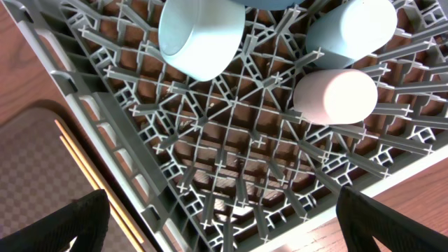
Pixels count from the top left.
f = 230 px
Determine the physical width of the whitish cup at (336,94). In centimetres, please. 6.0 cm
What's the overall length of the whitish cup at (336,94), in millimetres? 100 mm
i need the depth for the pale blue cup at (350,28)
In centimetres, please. 23.4 cm
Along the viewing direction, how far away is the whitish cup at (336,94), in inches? 9.4 in
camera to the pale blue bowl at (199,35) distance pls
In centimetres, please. 22.8 cm
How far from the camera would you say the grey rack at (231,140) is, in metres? 0.350 m
